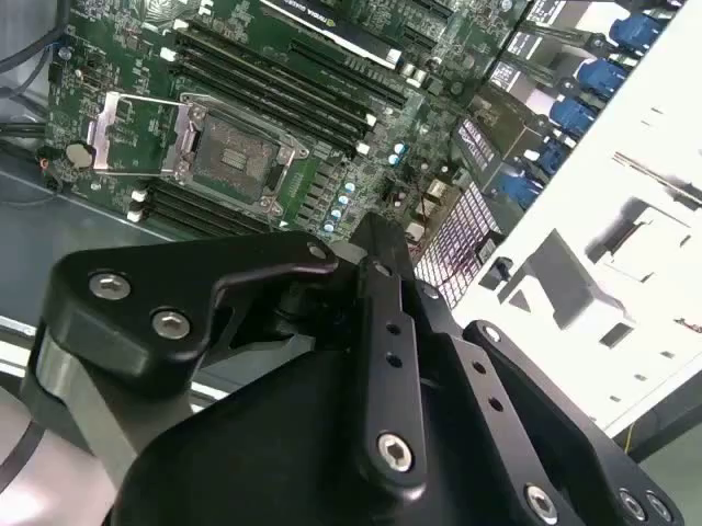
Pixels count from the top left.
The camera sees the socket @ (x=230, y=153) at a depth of 34.2 cm.
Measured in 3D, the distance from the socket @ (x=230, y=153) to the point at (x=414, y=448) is 31.7 cm.
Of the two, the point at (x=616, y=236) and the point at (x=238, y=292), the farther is the point at (x=616, y=236).
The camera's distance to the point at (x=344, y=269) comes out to 12.2 cm.
